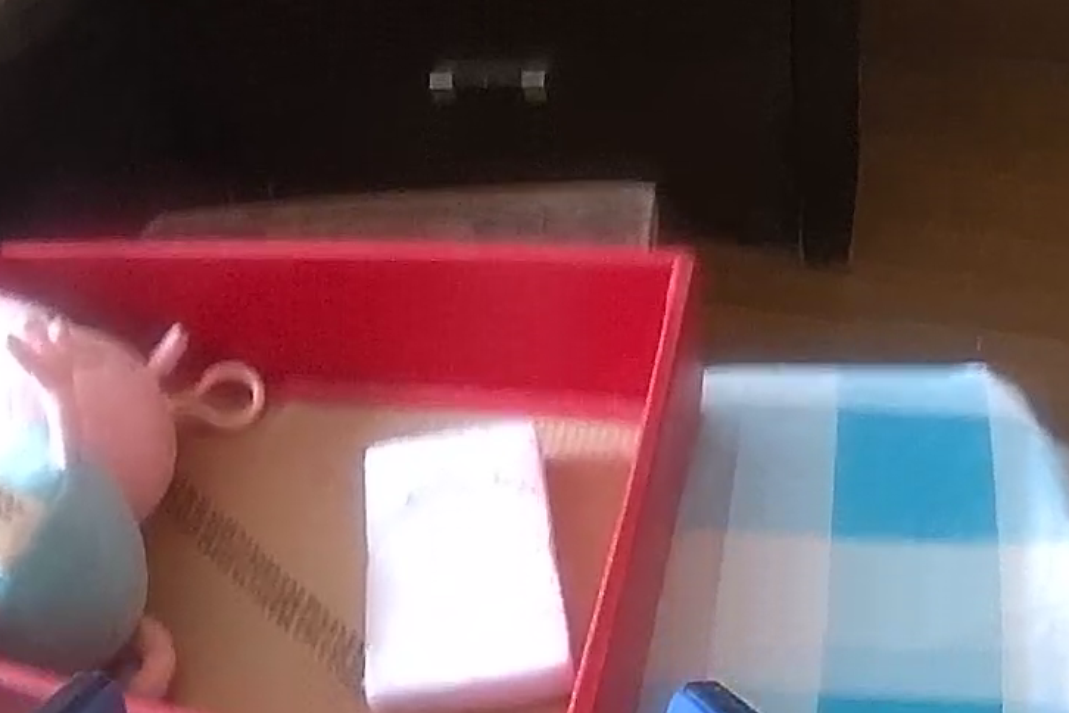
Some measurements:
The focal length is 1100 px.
### Please check if the white foam block seen at x=470, y=626's width goes beyond 4 cm. Answer yes or no.
Yes.

### Find the distance between the red box and the camera. (Unit: cm) No need to be exact.
The camera is 38 cm from the red box.

### So how far away from us is the white foam block seen at x=470, y=626 in this picture? (Unit: cm) No need to be exact.
About 31 cm.

